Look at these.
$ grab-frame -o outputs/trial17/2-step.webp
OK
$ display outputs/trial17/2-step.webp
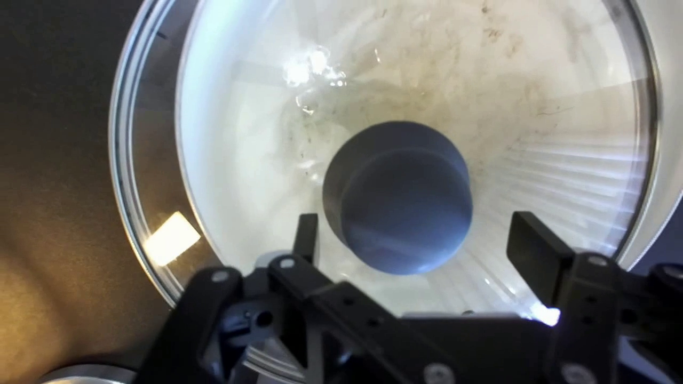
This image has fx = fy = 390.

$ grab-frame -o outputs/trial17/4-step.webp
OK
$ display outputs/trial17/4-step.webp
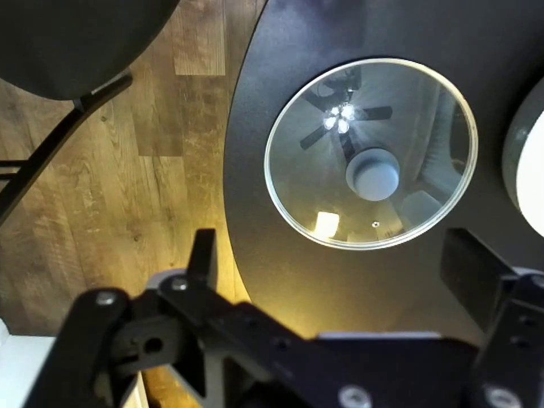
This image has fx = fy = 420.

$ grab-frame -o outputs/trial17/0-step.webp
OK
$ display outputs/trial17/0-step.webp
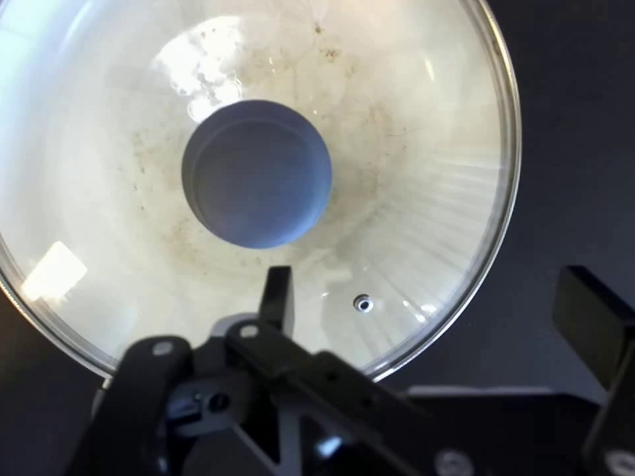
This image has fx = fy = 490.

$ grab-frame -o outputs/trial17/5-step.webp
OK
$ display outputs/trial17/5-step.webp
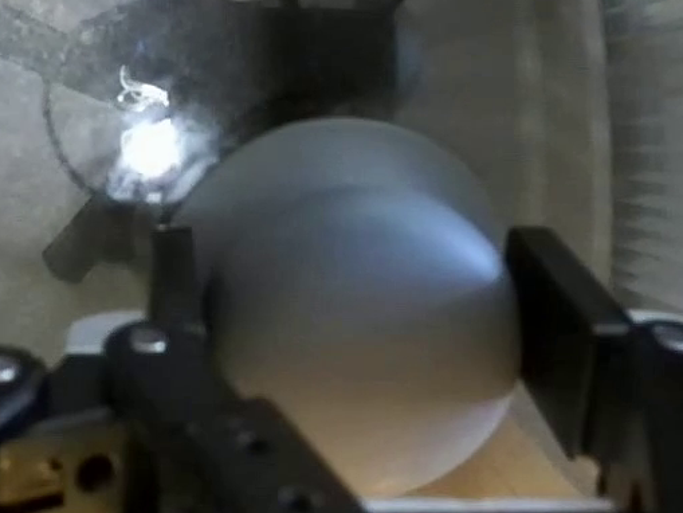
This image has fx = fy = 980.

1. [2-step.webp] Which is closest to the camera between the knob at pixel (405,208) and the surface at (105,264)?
the knob at pixel (405,208)
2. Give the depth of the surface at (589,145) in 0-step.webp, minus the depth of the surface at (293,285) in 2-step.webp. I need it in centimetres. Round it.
22 cm
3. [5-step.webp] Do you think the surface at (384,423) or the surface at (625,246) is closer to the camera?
the surface at (384,423)
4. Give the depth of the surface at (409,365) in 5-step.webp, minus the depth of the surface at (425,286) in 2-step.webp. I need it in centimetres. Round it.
-13 cm
